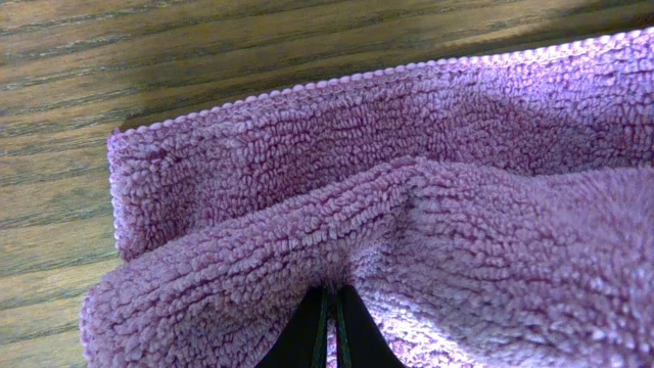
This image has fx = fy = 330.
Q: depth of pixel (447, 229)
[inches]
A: I'd say 3.0in.
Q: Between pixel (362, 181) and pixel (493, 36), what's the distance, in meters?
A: It comes to 0.054m.
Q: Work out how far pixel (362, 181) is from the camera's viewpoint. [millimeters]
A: Maybe 78mm.
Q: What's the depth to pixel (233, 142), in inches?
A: Estimated at 3.2in.
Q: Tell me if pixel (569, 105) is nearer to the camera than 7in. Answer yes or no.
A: yes
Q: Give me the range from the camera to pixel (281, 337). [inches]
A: About 2.5in from the camera.
